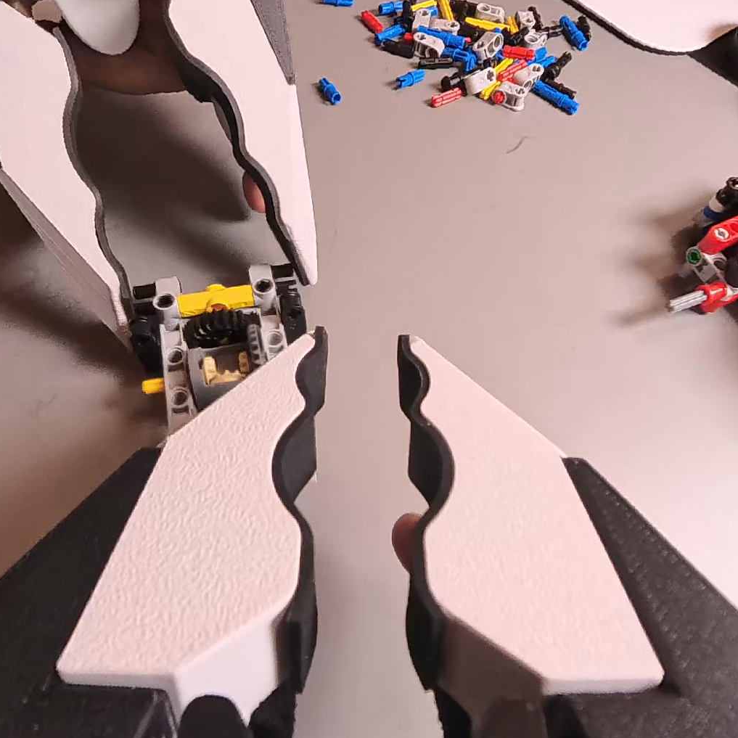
* **the spot at (85,197) vs the spot at (421,320) farther:** spot at (421,320)
* **the spot at (476,711) depth (from camera) (inches):** 2.8
* **sensor-to-spot at (300,90) distance (inches):** 11.1
* **the spot at (474,123) depth value (inches):** 11.0
* **farther from lens, the spot at (690,168) or the spot at (315,336):** spot at (690,168)
